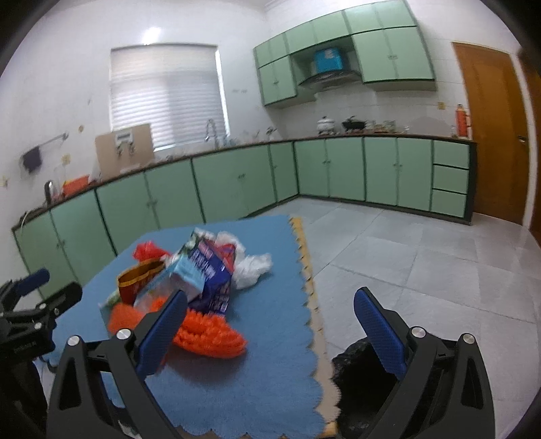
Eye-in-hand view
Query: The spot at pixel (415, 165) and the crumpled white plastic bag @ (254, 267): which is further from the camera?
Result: The spot at pixel (415, 165)
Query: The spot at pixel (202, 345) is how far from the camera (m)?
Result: 0.167 m
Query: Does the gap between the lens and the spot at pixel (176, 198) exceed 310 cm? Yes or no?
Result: No
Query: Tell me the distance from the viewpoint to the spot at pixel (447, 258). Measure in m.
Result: 1.008 m
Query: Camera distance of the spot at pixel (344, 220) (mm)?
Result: 1814 mm
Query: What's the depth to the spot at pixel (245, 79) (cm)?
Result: 237.4 cm
